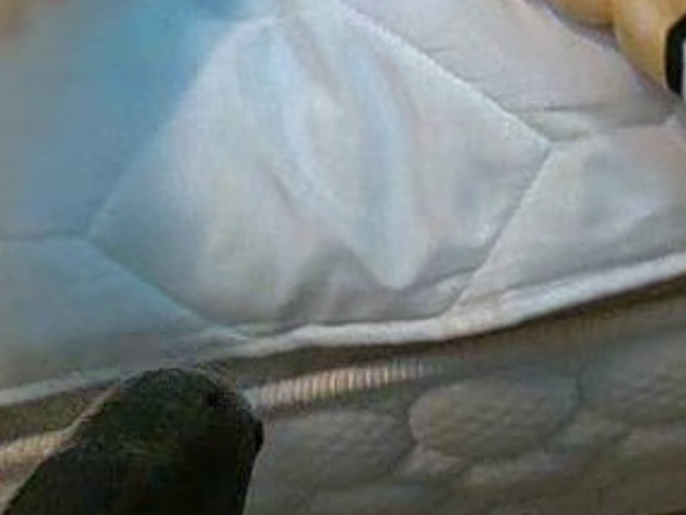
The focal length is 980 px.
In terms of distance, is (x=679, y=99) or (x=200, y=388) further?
(x=679, y=99)

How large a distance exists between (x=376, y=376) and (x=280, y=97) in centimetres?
10.4

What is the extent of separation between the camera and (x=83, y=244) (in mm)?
335

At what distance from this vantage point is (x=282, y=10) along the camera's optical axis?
33.0cm

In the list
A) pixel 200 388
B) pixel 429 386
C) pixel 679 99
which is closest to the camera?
pixel 200 388

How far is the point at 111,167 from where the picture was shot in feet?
1.096

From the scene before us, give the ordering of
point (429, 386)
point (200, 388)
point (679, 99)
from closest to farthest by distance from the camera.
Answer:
point (200, 388) → point (679, 99) → point (429, 386)

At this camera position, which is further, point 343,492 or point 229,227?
point 343,492

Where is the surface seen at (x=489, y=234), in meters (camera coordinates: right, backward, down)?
(0.047, -0.309, -0.007)

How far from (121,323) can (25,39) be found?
0.101 metres

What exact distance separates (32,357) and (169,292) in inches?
2.12

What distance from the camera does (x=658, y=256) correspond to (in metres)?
0.306

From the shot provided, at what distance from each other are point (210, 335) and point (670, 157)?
0.533 feet

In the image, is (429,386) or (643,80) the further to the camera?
(429,386)

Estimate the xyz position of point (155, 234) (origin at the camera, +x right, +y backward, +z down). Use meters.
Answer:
(-0.059, -0.330, -0.006)

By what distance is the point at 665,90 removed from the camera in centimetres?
28.8

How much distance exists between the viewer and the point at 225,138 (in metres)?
0.326

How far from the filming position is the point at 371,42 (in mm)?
318

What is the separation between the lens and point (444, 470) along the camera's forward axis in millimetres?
410

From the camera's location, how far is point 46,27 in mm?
351

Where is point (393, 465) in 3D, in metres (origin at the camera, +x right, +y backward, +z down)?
(0.021, -0.405, 0.087)

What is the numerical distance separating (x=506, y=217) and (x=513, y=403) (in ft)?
0.303

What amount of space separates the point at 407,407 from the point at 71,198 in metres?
0.139
